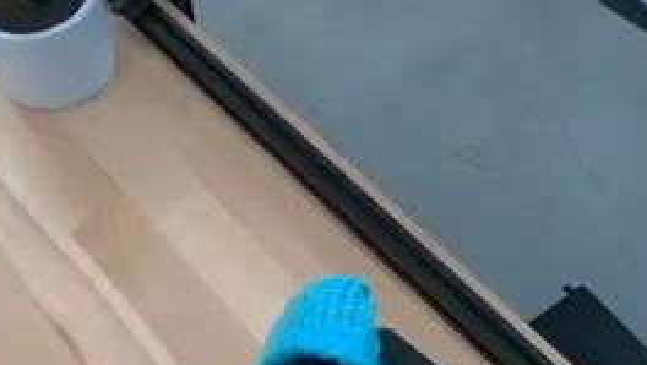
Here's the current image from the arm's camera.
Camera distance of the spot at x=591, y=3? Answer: Maybe 188.5 cm.
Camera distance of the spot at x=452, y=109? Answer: Maybe 169.1 cm.
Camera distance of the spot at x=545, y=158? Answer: Maybe 161.7 cm.
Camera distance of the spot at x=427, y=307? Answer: Maybe 50.9 cm.
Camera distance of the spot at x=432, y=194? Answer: Maybe 156.1 cm.
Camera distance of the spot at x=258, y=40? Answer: Maybe 180.8 cm.
